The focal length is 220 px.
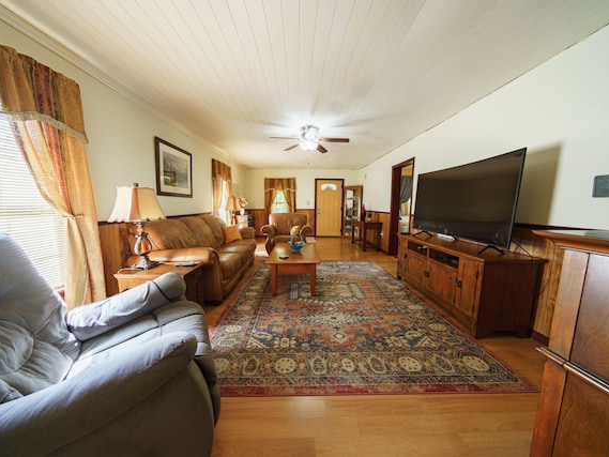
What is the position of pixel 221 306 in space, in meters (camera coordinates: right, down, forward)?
(-0.92, 0.87, 2.39)

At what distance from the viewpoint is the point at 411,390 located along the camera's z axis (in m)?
1.33

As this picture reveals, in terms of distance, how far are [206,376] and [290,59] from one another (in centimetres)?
219

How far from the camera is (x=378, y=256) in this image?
14.8ft

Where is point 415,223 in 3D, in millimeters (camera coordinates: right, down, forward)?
(1601, -75, 3064)

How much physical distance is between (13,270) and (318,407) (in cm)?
166

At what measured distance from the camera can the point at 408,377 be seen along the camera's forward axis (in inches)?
55.9

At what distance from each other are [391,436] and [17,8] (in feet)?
10.7

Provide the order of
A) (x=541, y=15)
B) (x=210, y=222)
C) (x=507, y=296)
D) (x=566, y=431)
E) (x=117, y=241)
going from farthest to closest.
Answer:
(x=210, y=222), (x=117, y=241), (x=507, y=296), (x=541, y=15), (x=566, y=431)

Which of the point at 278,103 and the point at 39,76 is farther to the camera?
the point at 278,103

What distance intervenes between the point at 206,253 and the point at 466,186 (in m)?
2.77

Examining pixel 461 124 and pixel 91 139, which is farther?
pixel 461 124

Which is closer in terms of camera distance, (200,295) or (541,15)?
(541,15)

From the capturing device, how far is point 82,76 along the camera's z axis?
1865 millimetres

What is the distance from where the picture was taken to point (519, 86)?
192 cm

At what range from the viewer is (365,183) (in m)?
5.98

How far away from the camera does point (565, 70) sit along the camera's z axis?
1.60 meters

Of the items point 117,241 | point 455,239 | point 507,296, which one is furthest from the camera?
point 455,239

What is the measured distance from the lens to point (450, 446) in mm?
1039

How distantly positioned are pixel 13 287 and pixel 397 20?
2.52m

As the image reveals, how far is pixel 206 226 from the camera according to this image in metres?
3.39

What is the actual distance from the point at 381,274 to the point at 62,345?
10.8ft

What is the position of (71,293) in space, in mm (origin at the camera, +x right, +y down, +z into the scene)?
(-1843, 518, 1724)
